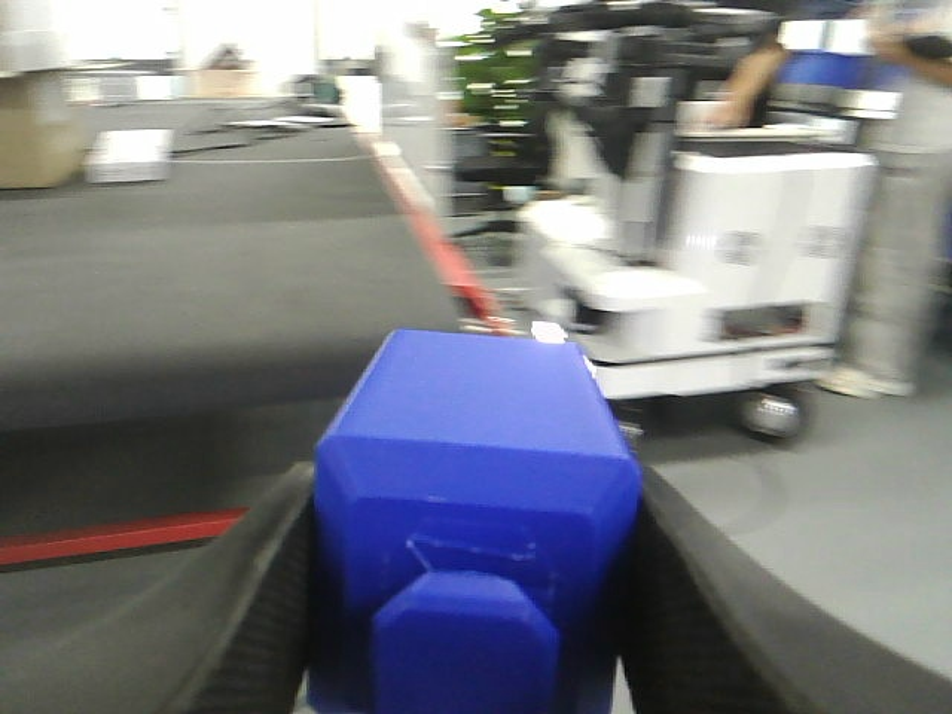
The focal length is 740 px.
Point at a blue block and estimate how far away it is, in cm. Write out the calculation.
Position in the image: (469, 432)
Edges: (316, 520), (633, 528)
Apparent span = √((633 - 316)² + (528 - 520)²) = 317 px
True span ≈ 4.2 cm
Distance from the camera = focal length × true span / apparent span = 740 × 4.2 / 317 = 9.8 cm
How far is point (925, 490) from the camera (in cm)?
202.0
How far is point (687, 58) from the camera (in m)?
1.602
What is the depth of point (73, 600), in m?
1.595
